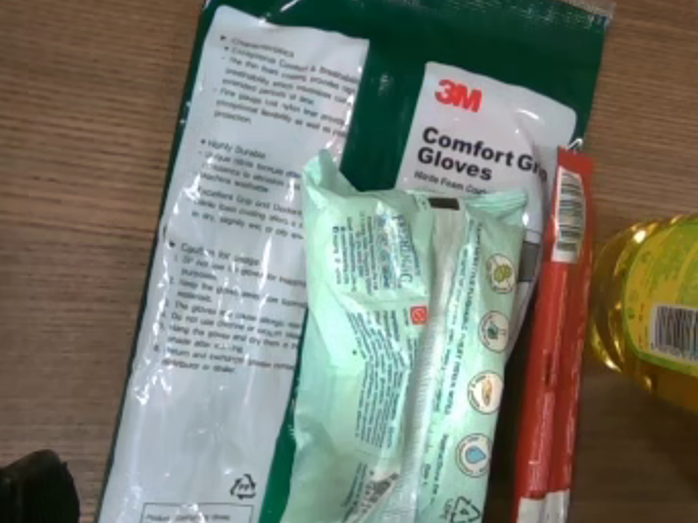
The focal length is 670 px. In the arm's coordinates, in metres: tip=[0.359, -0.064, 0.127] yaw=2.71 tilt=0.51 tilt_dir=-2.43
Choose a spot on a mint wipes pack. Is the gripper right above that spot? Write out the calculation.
Mint wipes pack: pixel (390, 374)
Where the gripper would land: (339, 367)
Offset right in the picture ≈ 0.015 m
Offset up in the picture ≈ -0.001 m
Picture right, in the arm's axes = (cos(yaw), sin(yaw)) = (cos(2.71), sin(2.71)) = (-0.908, 0.418)
Picture up, in the arm's axes = (-sin(yaw), cos(yaw)) = (-0.418, -0.908)
Move = offset right × picture right + offset up × picture up = 0.015 × (-0.908, 0.418) + (-0.001) × (-0.418, -0.908) = (-0.013, 0.007) m
New position = tip + move = (0.359, -0.064) + (-0.013, 0.007) = (0.346, -0.057) m
Length of the move = √((-0.013)² + 0.007²) = 0.015 m
Lined up (within 0.02 m)? 0.015 < 0.02, so yes
